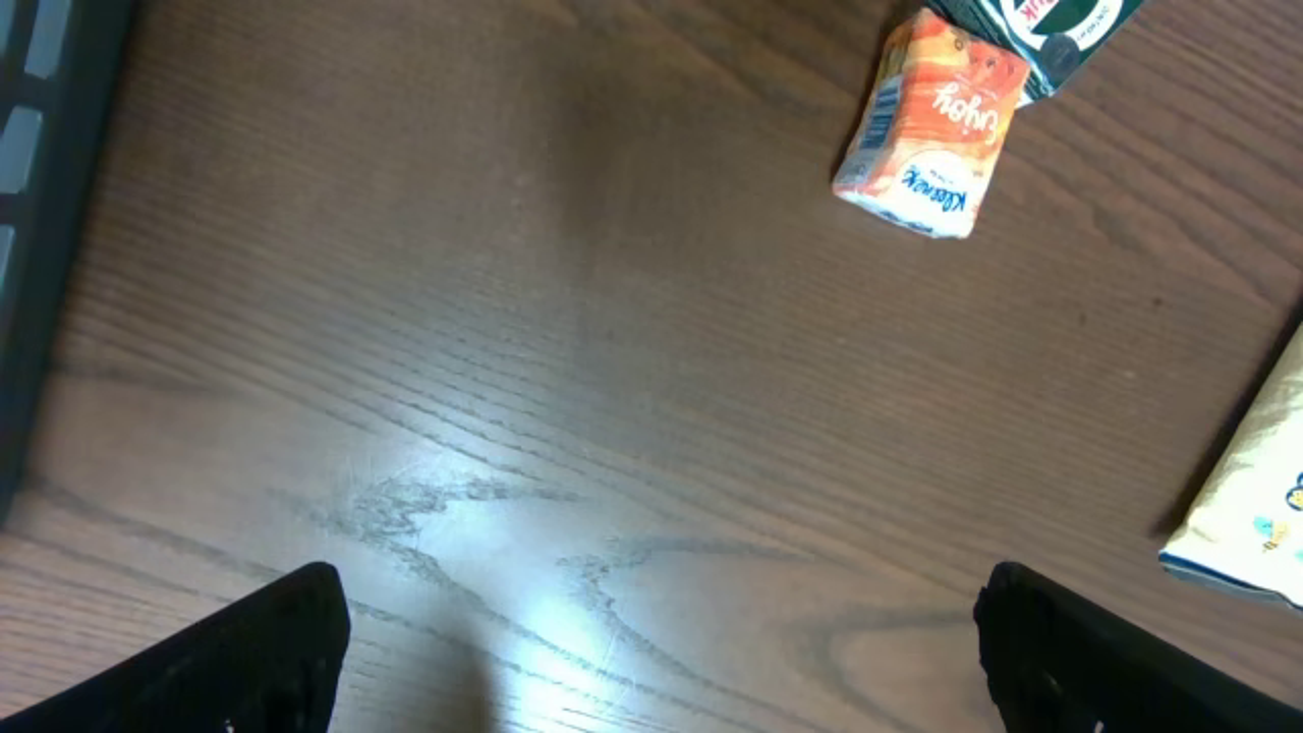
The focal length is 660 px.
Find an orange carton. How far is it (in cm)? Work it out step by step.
Position in the image: (917, 172)
Edges: (871, 100), (998, 149)
Span in pixels = √((998 - 871)² + (149 - 100)²) = 136 px
Real span ≈ 5.2 cm
Depth = focal length · real span / span in pixels = 660 · 5.2 / 136 = 25.2 cm
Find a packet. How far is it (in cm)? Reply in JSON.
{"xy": [1232, 550], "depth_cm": 32.7}
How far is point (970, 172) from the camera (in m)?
0.254
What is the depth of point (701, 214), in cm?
27.4
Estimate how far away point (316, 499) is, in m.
0.266
